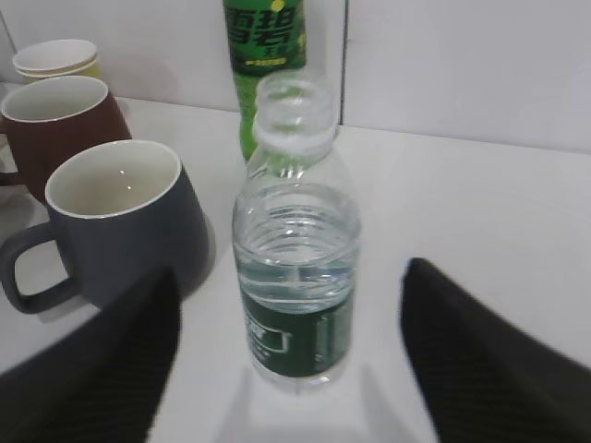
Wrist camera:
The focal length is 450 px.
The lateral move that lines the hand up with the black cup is 80 mm left.
